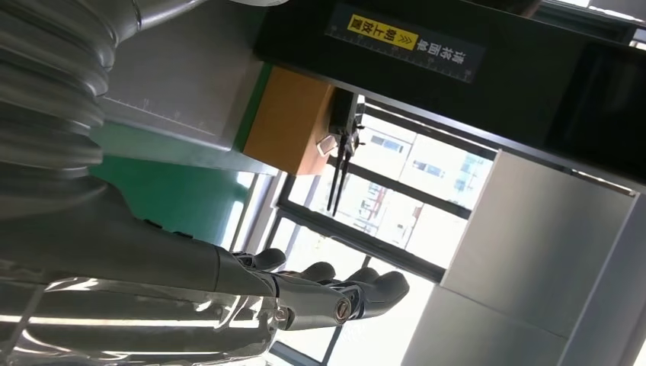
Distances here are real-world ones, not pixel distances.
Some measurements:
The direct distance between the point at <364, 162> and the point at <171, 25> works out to 279.2 centimeters.
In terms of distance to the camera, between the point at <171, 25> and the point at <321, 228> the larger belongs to the point at <321, 228>.
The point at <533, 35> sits 39.0 centimeters from the camera.
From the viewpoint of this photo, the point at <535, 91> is 39.2 centimeters away.
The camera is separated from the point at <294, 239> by 310.1 centimeters.
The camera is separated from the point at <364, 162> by 305.6 centimeters.
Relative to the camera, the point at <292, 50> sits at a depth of 46.0 centimeters.
